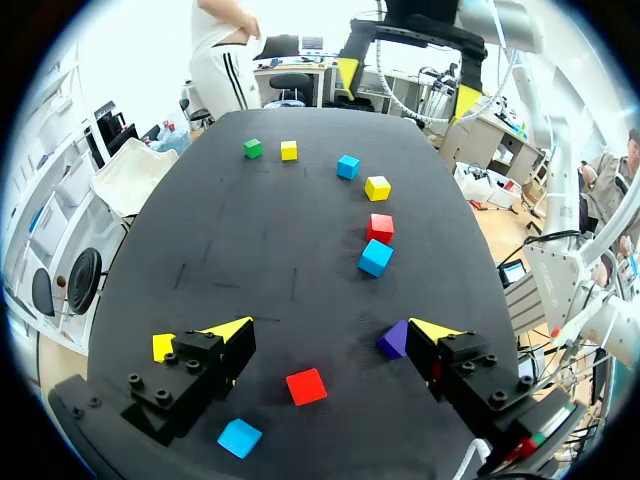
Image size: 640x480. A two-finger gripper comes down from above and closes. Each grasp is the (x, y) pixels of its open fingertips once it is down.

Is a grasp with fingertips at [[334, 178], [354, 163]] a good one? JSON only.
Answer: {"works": true}

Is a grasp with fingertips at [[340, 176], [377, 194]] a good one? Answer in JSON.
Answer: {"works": false, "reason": "slips"}

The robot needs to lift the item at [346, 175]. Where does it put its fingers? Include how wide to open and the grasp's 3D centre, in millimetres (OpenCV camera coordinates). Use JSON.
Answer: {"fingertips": [[335, 166], [360, 176]], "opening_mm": 53, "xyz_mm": [33, -136, 373]}

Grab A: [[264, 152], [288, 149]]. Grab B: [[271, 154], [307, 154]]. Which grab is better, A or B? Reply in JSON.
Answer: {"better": "B", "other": "finger_hits_object"}

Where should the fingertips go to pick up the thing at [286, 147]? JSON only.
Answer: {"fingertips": [[277, 155], [301, 153]]}

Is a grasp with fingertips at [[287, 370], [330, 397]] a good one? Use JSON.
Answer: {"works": true}

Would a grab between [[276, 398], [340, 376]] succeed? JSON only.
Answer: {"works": true}

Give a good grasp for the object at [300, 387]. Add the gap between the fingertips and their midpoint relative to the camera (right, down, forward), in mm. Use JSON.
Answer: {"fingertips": [[282, 393], [331, 377]], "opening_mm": 52, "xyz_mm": [-22, 140, 174]}

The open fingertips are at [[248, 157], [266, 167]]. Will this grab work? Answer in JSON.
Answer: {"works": false, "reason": "finger_hits_object"}

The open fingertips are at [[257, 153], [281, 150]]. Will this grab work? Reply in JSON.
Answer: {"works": false, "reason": "finger_hits_object"}

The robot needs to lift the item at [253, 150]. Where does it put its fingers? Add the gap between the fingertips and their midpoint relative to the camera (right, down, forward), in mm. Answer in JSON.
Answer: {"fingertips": [[241, 154], [265, 150]], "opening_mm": 53, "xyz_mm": [-162, -196, 399]}

